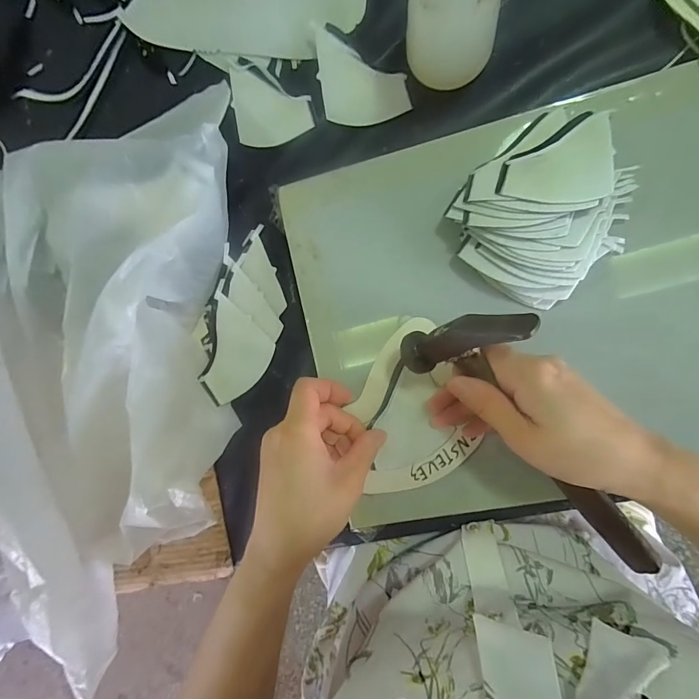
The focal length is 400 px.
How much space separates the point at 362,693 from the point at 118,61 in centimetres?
52.5

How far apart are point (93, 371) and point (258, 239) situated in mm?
163

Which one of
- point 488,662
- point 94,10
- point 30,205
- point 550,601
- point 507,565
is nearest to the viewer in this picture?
point 488,662

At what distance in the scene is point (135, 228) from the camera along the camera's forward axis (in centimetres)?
29.9

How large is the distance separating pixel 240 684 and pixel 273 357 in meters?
0.229

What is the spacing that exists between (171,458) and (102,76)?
0.362 metres

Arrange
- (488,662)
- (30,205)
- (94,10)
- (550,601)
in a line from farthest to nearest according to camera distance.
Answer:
(94,10) > (30,205) > (550,601) > (488,662)

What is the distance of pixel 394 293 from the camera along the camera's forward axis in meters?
0.319

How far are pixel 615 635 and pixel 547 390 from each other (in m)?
0.122

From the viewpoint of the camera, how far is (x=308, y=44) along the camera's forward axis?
1.096 ft

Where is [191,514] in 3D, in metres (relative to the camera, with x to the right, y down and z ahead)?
(-0.120, 0.125, 0.300)

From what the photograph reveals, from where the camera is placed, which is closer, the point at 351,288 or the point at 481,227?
the point at 481,227

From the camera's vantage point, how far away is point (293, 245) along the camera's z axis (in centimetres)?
32.7

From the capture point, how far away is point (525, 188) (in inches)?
10.31

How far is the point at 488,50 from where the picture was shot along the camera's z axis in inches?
11.86

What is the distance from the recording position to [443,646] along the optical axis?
0.221 meters

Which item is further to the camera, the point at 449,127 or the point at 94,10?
the point at 94,10

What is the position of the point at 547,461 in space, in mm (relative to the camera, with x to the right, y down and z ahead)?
(115, 65, 230)

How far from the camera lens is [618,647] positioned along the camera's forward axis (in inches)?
7.36

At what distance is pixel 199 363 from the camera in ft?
1.134

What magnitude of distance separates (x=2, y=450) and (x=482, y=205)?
1.258 feet

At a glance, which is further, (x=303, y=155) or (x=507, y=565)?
(x=303, y=155)

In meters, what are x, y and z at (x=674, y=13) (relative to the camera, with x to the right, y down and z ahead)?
(0.233, -0.242, 0.284)
